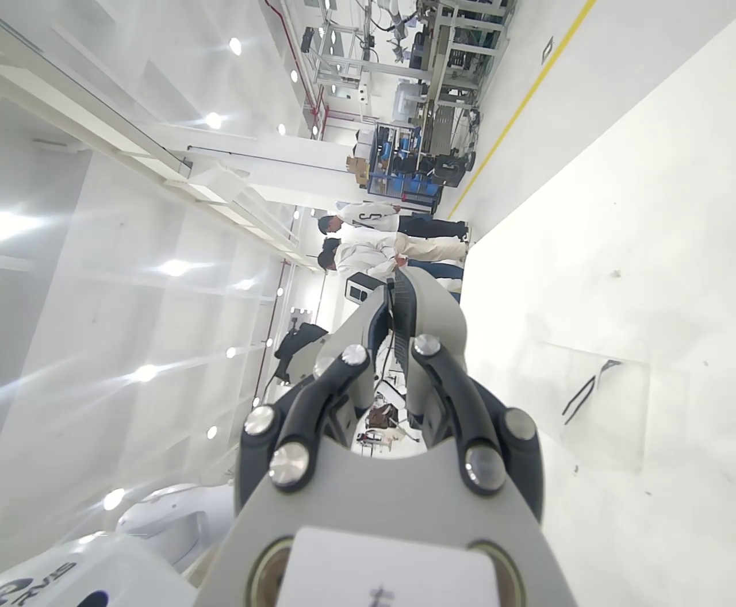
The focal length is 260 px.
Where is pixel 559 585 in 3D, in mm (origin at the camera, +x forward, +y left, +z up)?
(44, -29, -52)

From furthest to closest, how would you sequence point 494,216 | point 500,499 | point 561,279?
point 494,216 > point 561,279 > point 500,499

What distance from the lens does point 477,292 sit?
2.068 ft

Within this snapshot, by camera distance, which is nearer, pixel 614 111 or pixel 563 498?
pixel 563 498

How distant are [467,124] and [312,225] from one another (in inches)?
181.18

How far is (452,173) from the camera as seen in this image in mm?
3747

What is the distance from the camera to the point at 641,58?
3.468ft

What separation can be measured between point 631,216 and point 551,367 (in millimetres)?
192

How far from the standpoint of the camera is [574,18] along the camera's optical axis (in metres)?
1.58

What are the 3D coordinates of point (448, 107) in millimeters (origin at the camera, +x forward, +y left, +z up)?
(3748, -851, 2592)

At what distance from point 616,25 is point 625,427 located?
1926 mm

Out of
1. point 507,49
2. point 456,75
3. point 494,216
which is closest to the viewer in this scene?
point 494,216

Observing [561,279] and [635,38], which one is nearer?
[561,279]

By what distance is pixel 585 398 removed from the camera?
0.27 metres

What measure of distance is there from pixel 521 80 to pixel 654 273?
9.313ft

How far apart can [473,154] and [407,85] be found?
1.50m

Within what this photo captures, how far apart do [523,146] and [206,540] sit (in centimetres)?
259.9

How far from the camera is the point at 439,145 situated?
12.946 ft

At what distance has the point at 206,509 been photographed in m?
0.47

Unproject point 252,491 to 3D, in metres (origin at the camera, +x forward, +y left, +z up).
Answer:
(0.060, 0.032, -0.048)

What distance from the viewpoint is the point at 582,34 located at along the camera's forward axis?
4.907 ft

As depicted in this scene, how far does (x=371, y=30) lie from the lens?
355.2 centimetres
